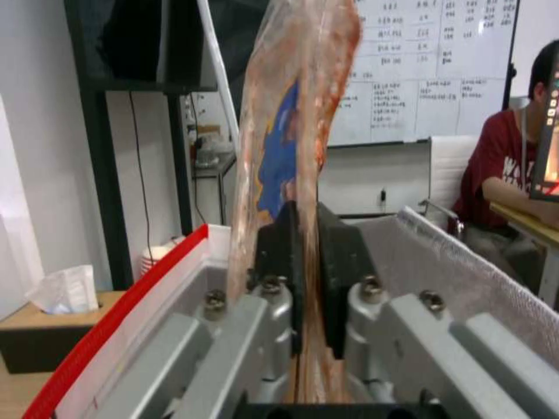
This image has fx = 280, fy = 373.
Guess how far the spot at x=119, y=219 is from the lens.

about 76.2 cm

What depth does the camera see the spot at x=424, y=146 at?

about 262.0 cm

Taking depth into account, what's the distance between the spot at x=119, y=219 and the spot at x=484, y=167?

about 160.1 cm

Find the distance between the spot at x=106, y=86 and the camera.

about 66.7 cm

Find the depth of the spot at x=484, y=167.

about 140.6 cm

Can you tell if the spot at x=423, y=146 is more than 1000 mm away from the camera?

yep

